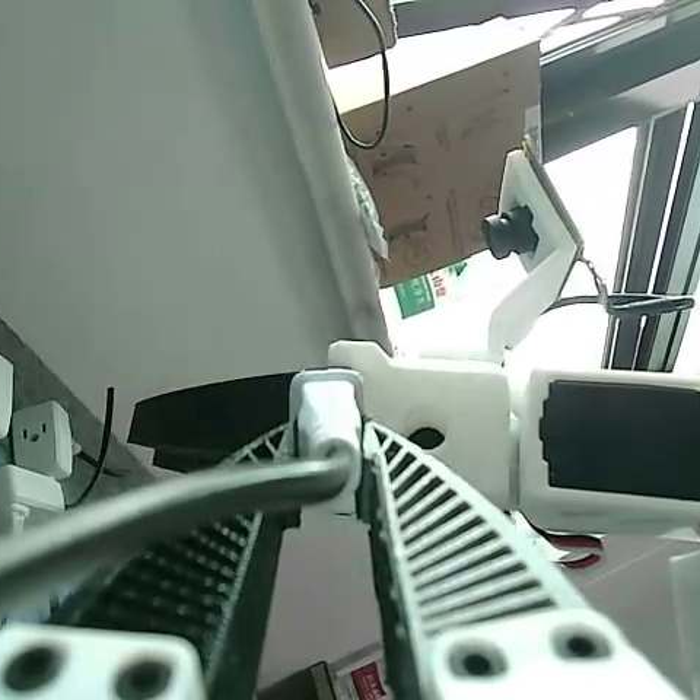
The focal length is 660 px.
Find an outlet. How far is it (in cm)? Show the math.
Position in the image: (41, 436)
Opposite edges: (42, 403), (42, 473)
Span in pixels = 473 - 403 = 70 px
Physical span ~ 4.3 cm
Distance from the camera = focal length * physical span / span in pixels = 660 * 4.3 / 70 = 40.5 cm
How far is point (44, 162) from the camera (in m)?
0.41
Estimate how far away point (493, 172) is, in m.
0.58
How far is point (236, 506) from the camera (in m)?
0.10
